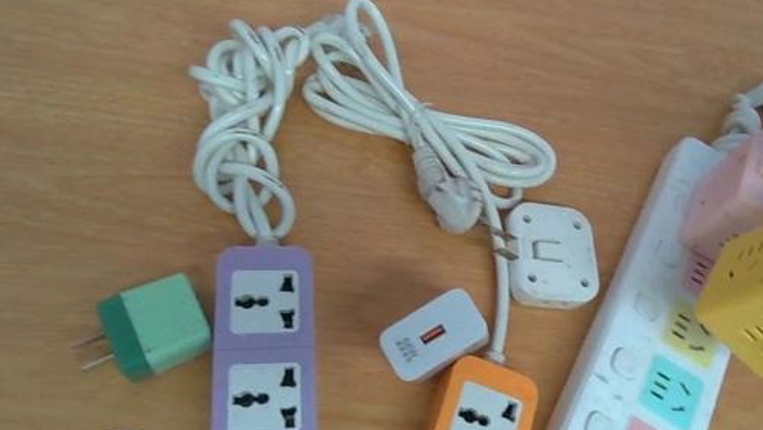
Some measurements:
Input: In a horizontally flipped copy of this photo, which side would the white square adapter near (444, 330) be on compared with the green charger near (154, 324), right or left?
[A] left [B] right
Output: [A] left
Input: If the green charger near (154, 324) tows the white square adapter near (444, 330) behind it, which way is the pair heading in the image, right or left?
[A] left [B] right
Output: [A] left
